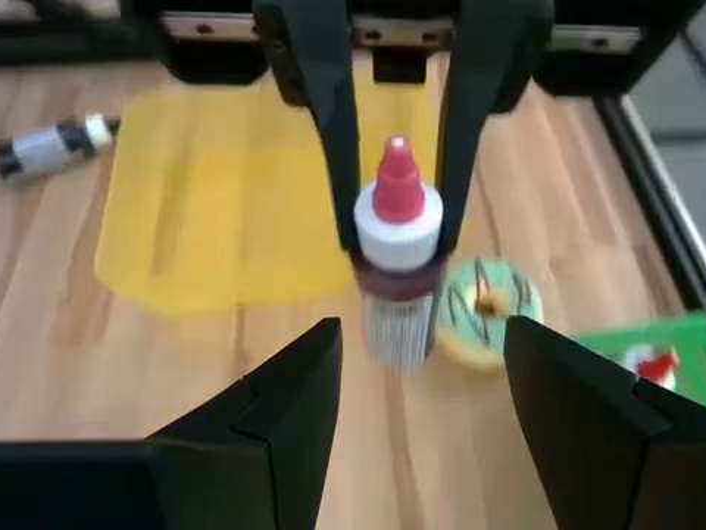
<question>Which side of the green donut would you tap to send it away from the middle of the picture, left or right?</question>
<answer>left</answer>
<question>With y measured upward from the image's bottom edge, is the y of the green donut greater than the y of the red food-colouring bottle near (x=399, y=205)?</question>
<answer>no</answer>
<question>If you slide a card upward over the picture from the bottom, which of the green donut or the red food-colouring bottle near (x=399, y=205) disappears later?</question>
<answer>the red food-colouring bottle</answer>
<question>Comparing closeness to the camera, which of these claims is accurate: the red food-colouring bottle near (x=399, y=205) is nearer or the green donut is nearer?</question>
<answer>the red food-colouring bottle is nearer</answer>
